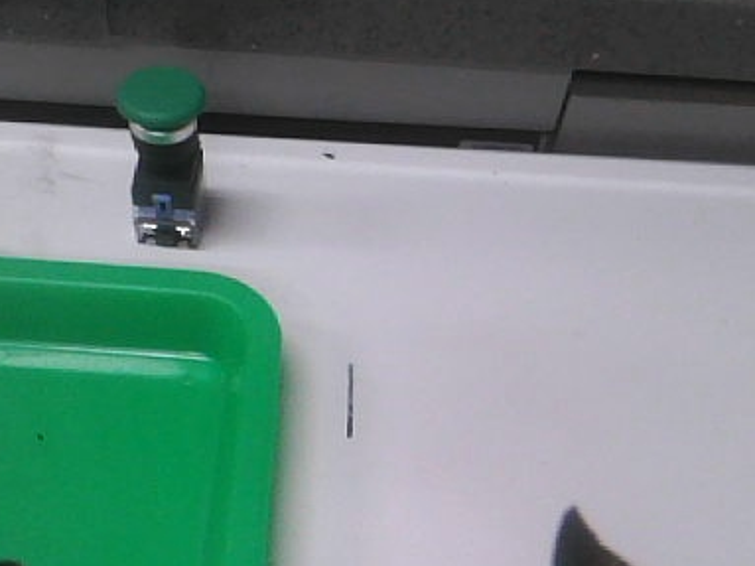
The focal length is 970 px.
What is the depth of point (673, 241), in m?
0.471
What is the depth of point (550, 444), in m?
0.396
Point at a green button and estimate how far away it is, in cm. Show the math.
Pixel: (158, 97)
Endpoints: (117, 99), (204, 99)
Apparent span = 204 − 117 = 87 px
True span ≈ 3.6 cm
Distance = focal length × true span / apparent span = 970 × 3.6 / 87 = 40.1 cm
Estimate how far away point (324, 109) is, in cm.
50.8
